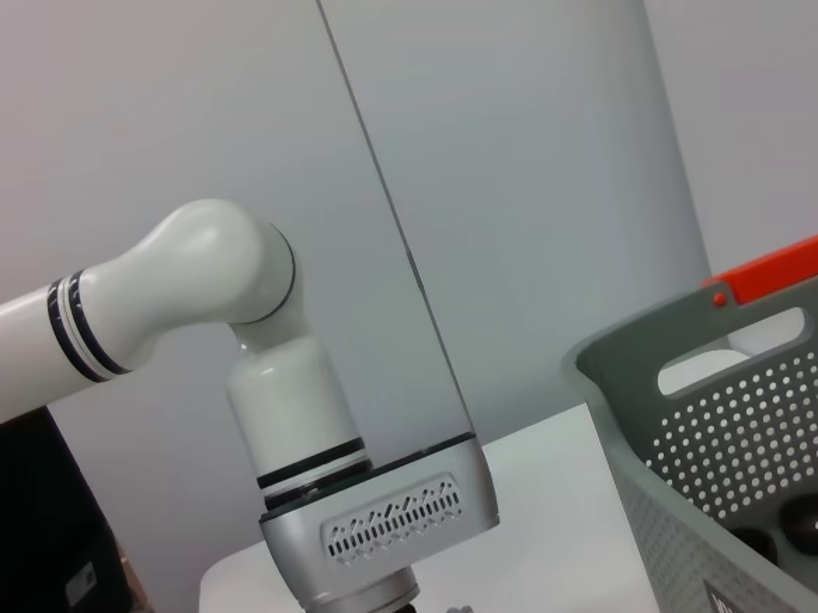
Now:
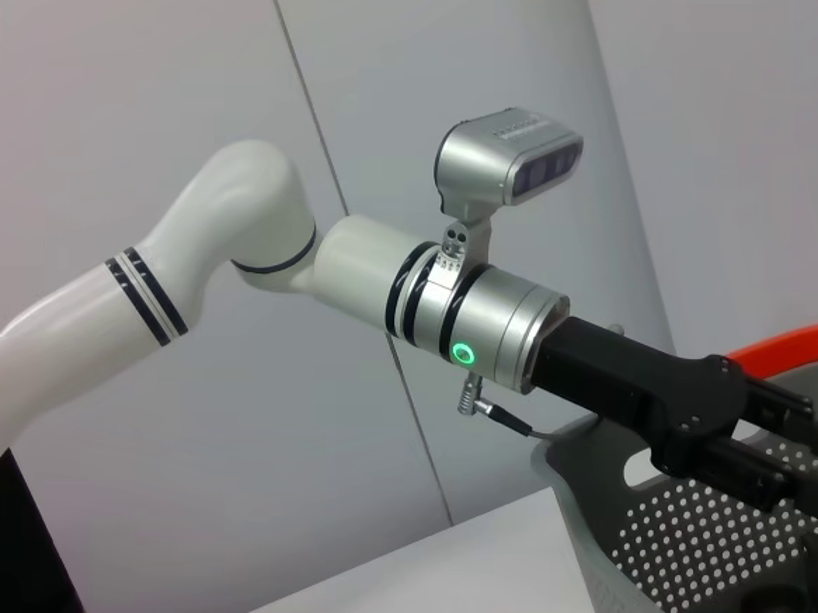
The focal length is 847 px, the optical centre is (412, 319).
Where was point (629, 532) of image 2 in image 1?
[663, 441]
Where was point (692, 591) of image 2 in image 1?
[729, 500]
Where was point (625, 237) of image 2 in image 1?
[654, 146]
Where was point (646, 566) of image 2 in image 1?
[681, 475]
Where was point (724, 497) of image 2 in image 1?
[763, 404]
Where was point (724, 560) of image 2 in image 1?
[763, 469]
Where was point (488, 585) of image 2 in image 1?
[518, 503]
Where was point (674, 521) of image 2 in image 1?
[710, 429]
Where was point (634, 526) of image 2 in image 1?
[669, 435]
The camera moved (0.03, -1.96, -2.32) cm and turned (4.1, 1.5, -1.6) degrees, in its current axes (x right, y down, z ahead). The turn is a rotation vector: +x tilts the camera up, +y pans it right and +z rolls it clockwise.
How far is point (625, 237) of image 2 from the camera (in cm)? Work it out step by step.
Match in image 1: (654, 146)
Lens distortion: small
Corrected for the turn = (654, 146) rotated by (-4.1, -1.5, 1.6) degrees = (631, 216)
Parallax in y = 216 - 237 = -21 px
Pixels from centre = 216 - 319 = -103 px
Depth = (focal length · move down - pixels from centre · move ahead) / parallax = (847 · (-1.96) - (-103) · (-2.32)) / (-21) = (-1660.12 - 238.96) / (-21) = -1899.08 / (-21) = 90.4 cm
